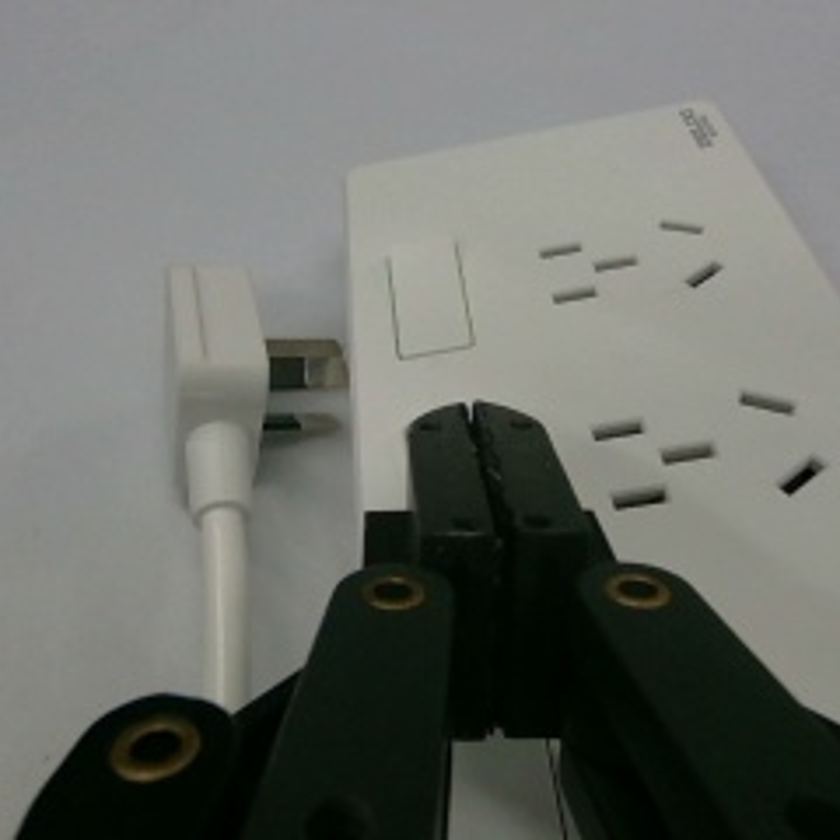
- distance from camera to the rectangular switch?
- 0.145 m.
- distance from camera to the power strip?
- 0.130 m.
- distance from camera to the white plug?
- 0.132 m.
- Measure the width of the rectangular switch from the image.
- 0.013 m.
